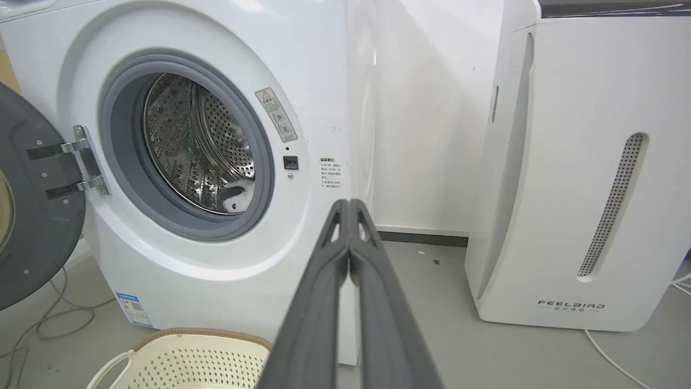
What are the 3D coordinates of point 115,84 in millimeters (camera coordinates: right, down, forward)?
(-376, -178, 423)

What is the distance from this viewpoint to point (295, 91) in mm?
355

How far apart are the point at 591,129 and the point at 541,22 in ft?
0.656

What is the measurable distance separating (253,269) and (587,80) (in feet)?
2.197

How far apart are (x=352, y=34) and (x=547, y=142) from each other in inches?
15.32

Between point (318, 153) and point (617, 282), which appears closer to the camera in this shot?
point (318, 153)

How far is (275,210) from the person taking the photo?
0.467 m

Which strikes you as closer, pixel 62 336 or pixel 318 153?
pixel 318 153

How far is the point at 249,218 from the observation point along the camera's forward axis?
480 mm

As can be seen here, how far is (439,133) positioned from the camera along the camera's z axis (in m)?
0.843

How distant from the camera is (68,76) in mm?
429

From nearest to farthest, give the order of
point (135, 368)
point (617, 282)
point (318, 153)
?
point (318, 153)
point (135, 368)
point (617, 282)

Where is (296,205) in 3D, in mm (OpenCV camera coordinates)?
(-80, 22, 452)

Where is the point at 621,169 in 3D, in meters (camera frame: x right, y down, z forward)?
(0.500, -0.042, 0.457)

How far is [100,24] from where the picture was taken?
0.380 metres

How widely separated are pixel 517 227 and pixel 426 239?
1.562 ft

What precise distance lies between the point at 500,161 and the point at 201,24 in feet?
1.937

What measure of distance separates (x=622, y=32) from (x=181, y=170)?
3.169ft

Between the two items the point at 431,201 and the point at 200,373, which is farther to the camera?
the point at 431,201

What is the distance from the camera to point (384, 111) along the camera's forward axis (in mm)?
850

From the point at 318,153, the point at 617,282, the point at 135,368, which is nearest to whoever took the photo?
the point at 318,153

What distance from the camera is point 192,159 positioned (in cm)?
79.5

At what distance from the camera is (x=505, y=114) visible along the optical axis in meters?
0.536
